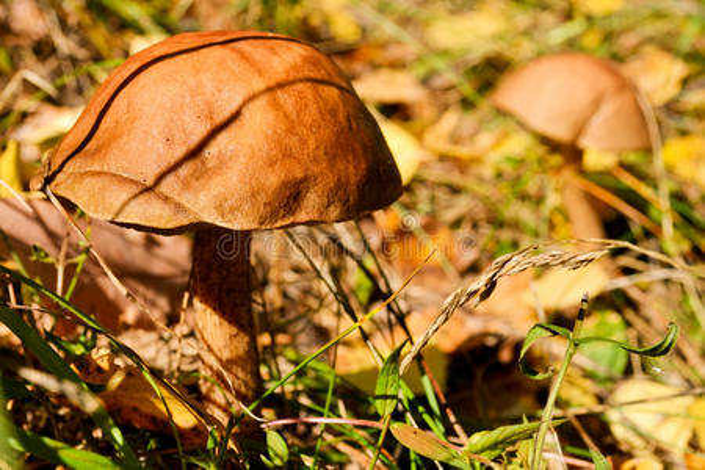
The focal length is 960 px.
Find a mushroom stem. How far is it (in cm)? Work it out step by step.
Position in the image: (224, 312)
Opposite edges: (216, 227), (231, 400)
Size in the image = sqrt((231 - 216)^2 + (400 - 227)^2) = 174 px
True size: about 5.0 cm
Depth = focal length * true size / size in the image = 960 * 5.0 / 174 = 27.6 cm
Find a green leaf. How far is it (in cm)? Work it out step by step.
Position in the image: (641, 351)
Opposite edges: (577, 343), (674, 343)
Size in the image = 674 - 577 = 97 px
True size: about 2.2 cm
Depth = focal length * true size / size in the image = 960 * 2.2 / 97 = 21.8 cm
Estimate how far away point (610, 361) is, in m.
0.354
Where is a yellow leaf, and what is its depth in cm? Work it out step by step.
Position in the image: (138, 398)
Opposite edges: (85, 364), (201, 437)
Size in the image = sqrt((201 - 85)^2 + (437 - 364)^2) = 137 px
True size: about 3.8 cm
Depth = focal length * true size / size in the image = 960 * 3.8 / 137 = 26.6 cm
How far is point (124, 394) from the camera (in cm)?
27.0
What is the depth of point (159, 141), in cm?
22.8
